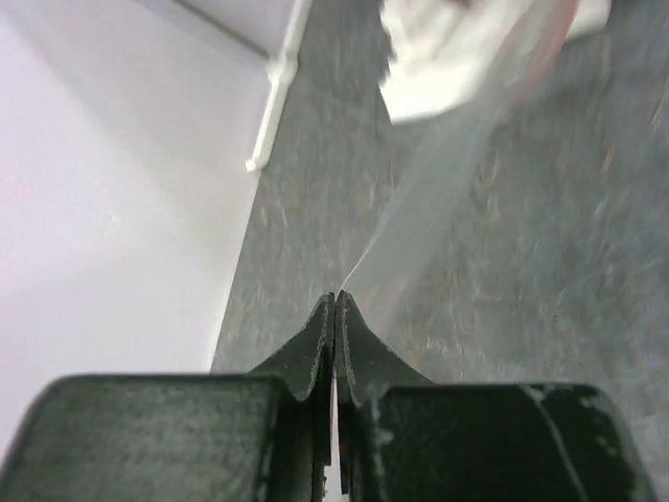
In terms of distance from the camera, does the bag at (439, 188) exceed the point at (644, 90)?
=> yes
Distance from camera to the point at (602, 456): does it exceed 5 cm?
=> no
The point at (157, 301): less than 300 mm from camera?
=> no
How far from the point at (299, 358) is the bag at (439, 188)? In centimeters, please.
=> My estimate is 33.0 cm.
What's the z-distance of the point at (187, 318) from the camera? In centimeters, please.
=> About 66.5 cm.
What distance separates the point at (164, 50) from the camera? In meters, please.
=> Somewhere near 0.615 m.
